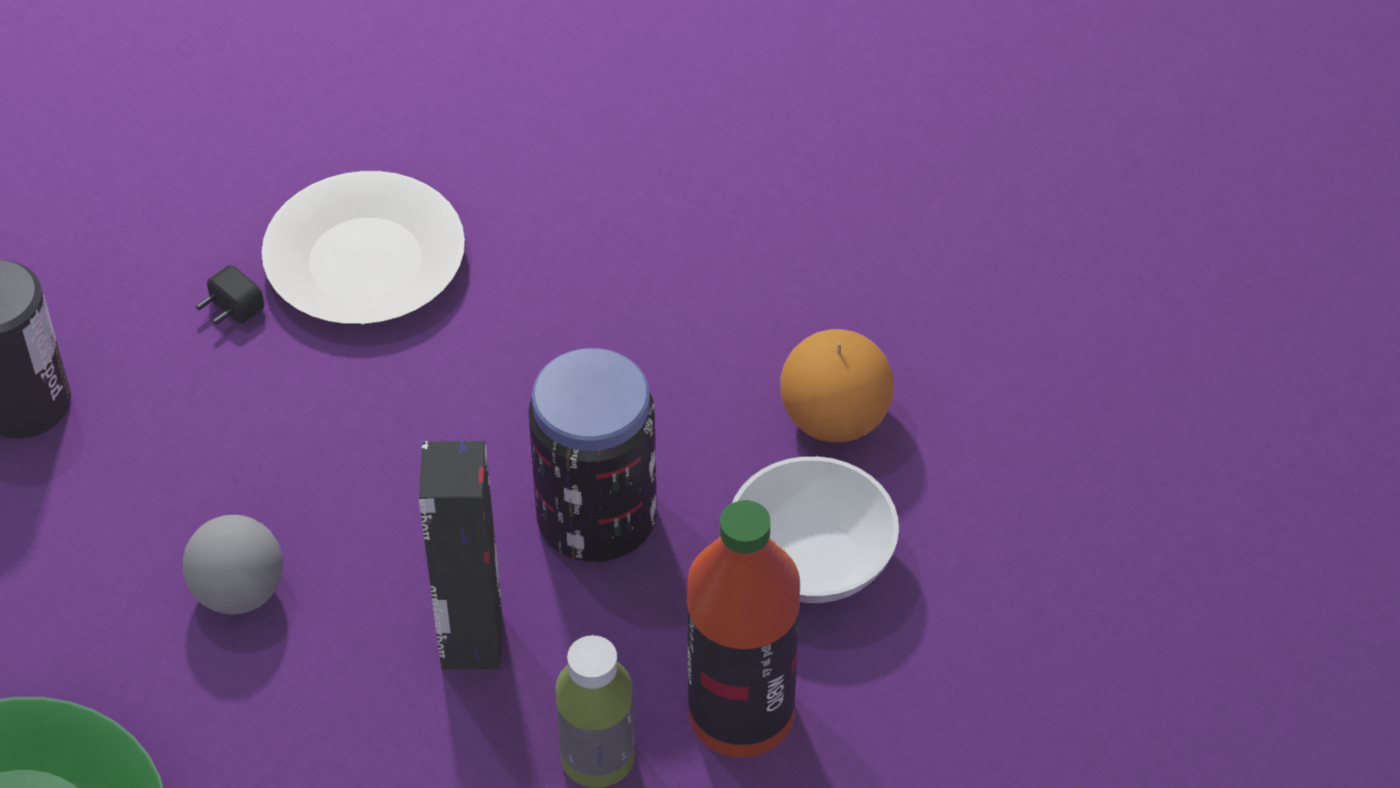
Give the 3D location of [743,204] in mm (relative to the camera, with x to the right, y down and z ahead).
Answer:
(32, -141, 2121)

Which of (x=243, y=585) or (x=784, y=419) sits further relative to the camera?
(x=784, y=419)

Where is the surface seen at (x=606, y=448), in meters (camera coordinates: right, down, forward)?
(-0.060, 0.035, 1.822)

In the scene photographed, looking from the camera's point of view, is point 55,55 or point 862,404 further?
point 55,55

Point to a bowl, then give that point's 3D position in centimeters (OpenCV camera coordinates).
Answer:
(827, 523), at (8.7, 8.8, 193.6)

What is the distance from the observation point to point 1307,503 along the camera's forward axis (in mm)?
1951

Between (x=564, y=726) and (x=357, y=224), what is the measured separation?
49.9 cm

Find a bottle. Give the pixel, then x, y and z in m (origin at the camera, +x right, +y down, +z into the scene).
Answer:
[742,636], at (0.026, 0.146, 1.716)

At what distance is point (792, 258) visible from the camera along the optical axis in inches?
82.21

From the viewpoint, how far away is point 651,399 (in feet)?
6.085

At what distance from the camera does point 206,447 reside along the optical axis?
1.981 metres

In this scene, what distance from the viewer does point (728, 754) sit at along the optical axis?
182.7cm

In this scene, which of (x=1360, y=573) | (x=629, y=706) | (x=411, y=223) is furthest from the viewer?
(x=411, y=223)

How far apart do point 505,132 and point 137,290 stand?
0.305 meters

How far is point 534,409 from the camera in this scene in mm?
1831

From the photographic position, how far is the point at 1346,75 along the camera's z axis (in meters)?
2.204

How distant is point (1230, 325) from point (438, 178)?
0.596 meters

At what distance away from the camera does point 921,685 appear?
73.26 inches

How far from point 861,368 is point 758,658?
27.7 centimetres
